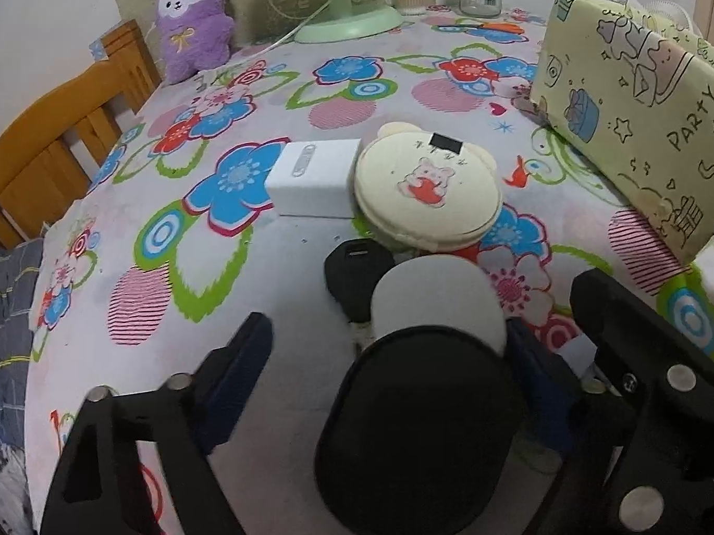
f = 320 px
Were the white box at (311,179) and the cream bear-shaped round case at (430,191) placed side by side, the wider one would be the cream bear-shaped round case.
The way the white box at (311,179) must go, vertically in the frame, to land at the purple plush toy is up.
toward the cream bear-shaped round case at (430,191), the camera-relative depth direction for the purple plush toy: closer
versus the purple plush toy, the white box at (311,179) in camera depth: closer
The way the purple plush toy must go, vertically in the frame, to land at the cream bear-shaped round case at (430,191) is down.
